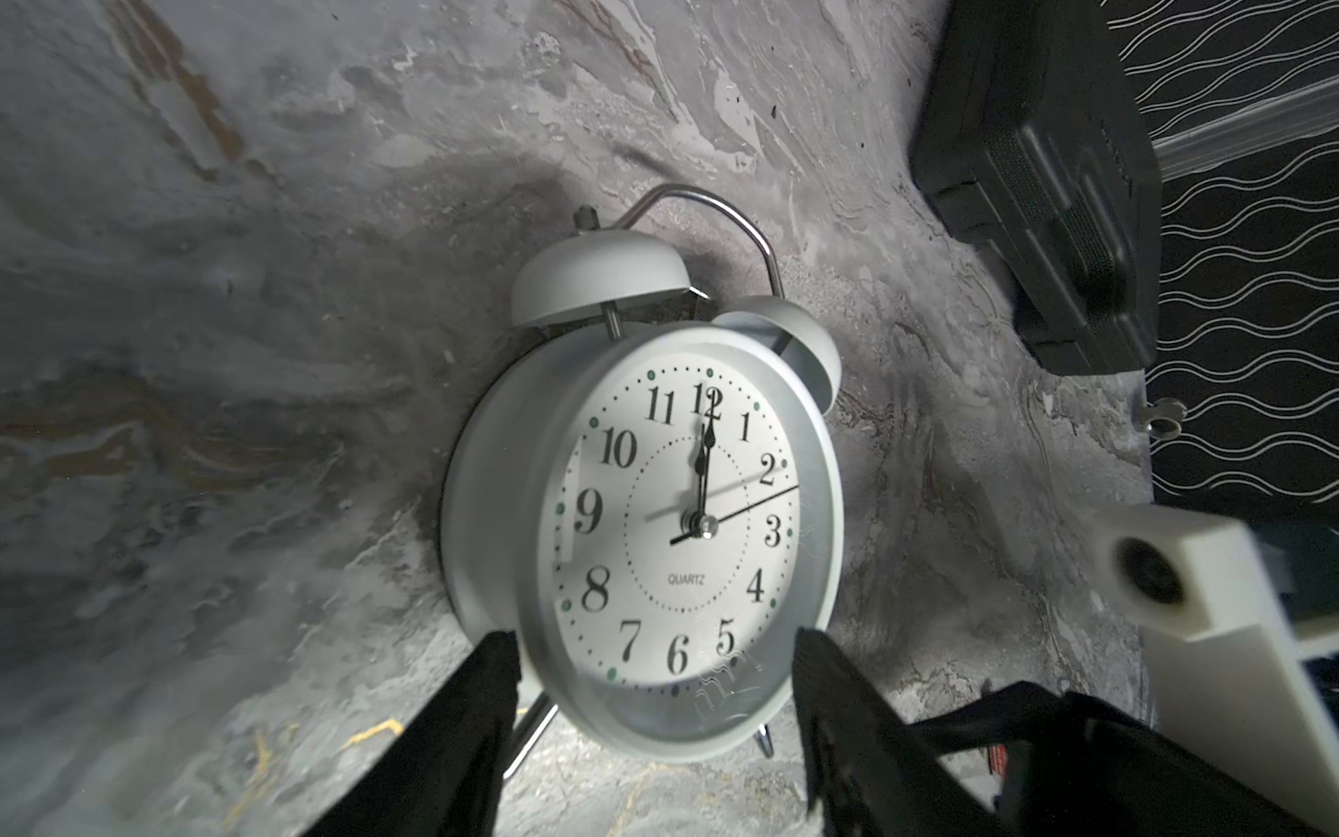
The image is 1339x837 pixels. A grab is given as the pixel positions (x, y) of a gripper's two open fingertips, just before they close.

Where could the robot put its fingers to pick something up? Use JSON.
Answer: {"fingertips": [[578, 220], [582, 370]]}

